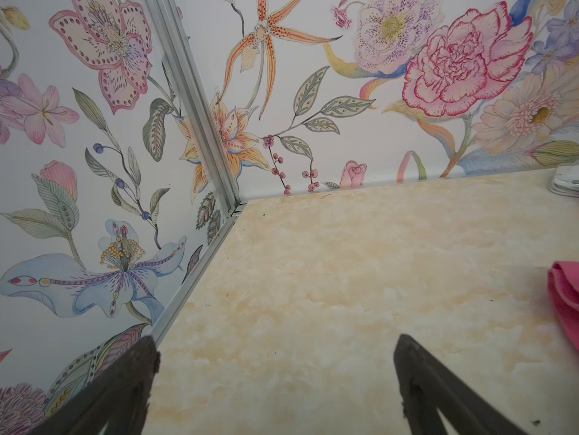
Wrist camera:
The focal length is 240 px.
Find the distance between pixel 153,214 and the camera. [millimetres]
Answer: About 382 mm
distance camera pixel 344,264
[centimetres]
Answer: About 31.0 cm
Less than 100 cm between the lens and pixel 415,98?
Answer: Yes
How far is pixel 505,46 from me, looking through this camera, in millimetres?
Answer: About 350 mm
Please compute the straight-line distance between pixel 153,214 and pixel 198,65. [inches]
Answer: About 10.7 in
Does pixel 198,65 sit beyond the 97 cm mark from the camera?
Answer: No
